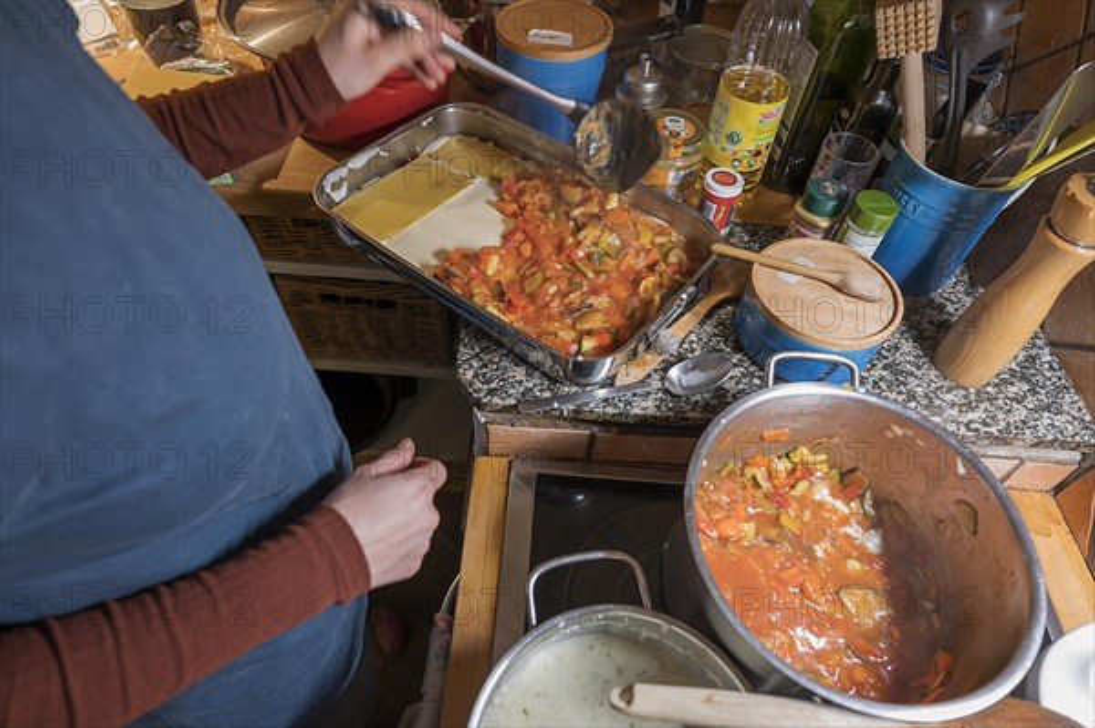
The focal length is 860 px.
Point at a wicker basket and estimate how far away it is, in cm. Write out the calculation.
Position in the image: (365, 320)
Endpoints: (281, 301), (451, 336)
Size in pixels = √((451 - 281)² + (336 - 301)²) = 174 px
Actual size ≈ 21.0 cm
Distance from the camera = focal length · actual size / size in pixels = 860 · 21.0 / 174 = 103.8 cm
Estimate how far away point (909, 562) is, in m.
0.662
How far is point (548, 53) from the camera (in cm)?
81.1
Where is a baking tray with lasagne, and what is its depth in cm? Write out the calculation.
Position in the image: (522, 239)
Endpoints: (336, 166), (687, 305)
Size in pixels = √((687 - 336)² + (305 - 166)²) = 378 px
Actual size ≈ 35.9 cm
Distance from the camera = focal length · actual size / size in pixels = 860 · 35.9 / 378 = 81.7 cm
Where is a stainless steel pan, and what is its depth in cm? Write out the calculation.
Position in the image: (526, 152)
Endpoints: (354, 156), (679, 312)
Size in pixels = √((679 - 354)² + (312 - 156)²) = 361 px
Actual size ≈ 35.4 cm
Distance from the camera = focal length · actual size / size in pixels = 860 · 35.4 / 361 = 84.3 cm
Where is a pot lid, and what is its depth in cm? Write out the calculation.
Position in the image: (823, 300)
Endpoints: (752, 270), (900, 322)
Size in pixels = √((900 - 752)² + (322 - 270)²) = 157 px
Actual size ≈ 12.6 cm
Distance from the camera = focal length · actual size / size in pixels = 860 · 12.6 / 157 = 69.0 cm
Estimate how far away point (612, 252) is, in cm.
80.1
